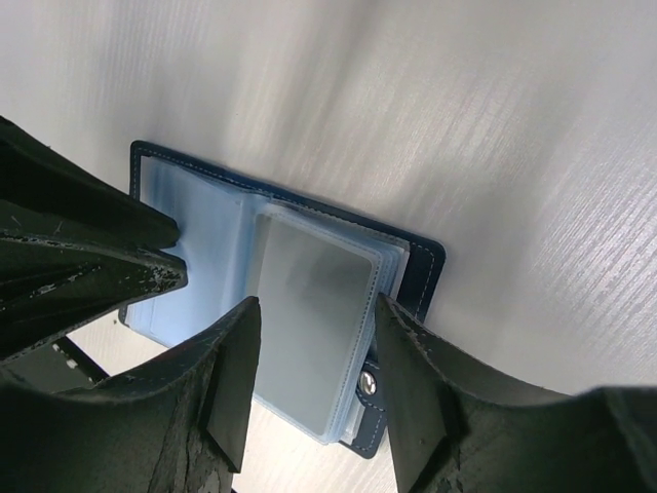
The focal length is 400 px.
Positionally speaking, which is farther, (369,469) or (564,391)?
(369,469)

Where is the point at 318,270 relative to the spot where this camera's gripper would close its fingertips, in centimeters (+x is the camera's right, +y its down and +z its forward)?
(0.0, -1.2, 0.7)

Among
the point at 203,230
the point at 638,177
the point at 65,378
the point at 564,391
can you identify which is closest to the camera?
the point at 638,177

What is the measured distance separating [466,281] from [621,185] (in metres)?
0.054

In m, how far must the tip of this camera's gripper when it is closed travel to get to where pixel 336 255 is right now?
0.019

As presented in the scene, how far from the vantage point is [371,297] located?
14.7 centimetres

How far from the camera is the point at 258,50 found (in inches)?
6.20

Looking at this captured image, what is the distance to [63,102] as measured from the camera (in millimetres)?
218

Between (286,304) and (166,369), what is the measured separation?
0.291 feet

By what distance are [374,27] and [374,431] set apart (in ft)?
0.519

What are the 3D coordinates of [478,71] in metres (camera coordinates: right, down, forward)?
(0.047, -0.056, 0.125)

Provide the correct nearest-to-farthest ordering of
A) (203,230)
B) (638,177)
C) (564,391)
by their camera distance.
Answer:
(638,177)
(564,391)
(203,230)

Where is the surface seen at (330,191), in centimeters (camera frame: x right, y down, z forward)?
(0.1, -2.3, 15.9)

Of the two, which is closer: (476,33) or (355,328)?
(476,33)

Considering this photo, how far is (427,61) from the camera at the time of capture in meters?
0.131

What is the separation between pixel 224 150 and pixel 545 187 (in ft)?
0.419

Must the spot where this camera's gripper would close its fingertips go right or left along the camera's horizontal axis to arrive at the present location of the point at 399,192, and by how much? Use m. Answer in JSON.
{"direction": "right", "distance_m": 0.030}

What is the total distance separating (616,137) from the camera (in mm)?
113

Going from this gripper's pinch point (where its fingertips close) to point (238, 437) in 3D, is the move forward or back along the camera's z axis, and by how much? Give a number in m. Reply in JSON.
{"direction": "back", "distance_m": 0.041}

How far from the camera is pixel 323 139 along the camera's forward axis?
154 mm

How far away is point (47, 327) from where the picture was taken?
0.497 ft

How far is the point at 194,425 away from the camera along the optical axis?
0.071m

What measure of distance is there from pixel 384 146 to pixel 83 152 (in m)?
0.175

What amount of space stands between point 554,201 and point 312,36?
0.101 meters

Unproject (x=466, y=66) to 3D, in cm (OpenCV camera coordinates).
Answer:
(4.4, -5.8, 12.6)

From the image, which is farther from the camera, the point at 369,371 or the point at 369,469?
the point at 369,469

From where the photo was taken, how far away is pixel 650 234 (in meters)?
0.115
